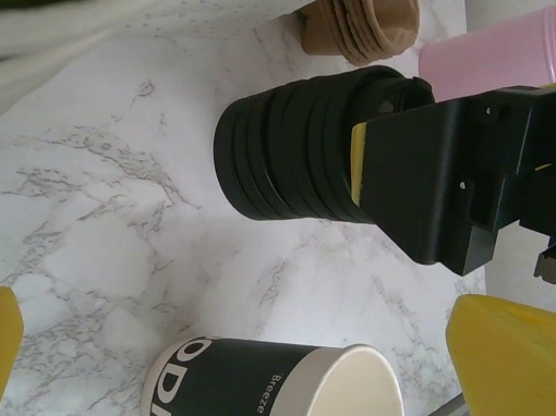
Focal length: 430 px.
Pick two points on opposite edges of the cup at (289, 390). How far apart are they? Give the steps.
Physical span ≈ 12.7 cm
Edges: (144, 390), (399, 390)
Apparent span = 399 − 144 = 255 px
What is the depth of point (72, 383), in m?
0.201
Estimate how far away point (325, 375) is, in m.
0.159
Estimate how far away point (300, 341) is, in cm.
32.6
